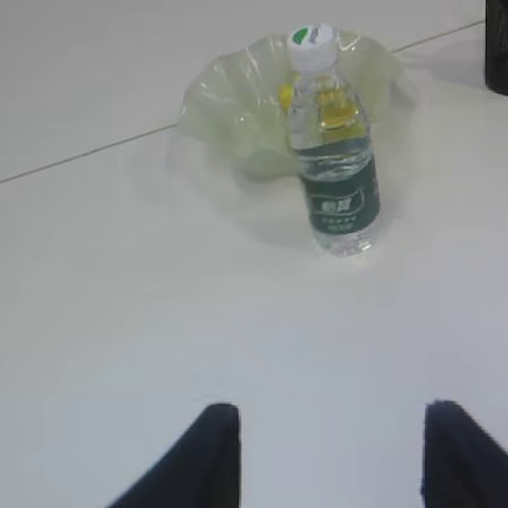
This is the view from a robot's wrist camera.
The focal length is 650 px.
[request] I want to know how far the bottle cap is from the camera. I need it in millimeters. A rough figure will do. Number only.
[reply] 414
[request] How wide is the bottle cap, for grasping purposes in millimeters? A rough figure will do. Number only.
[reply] 32
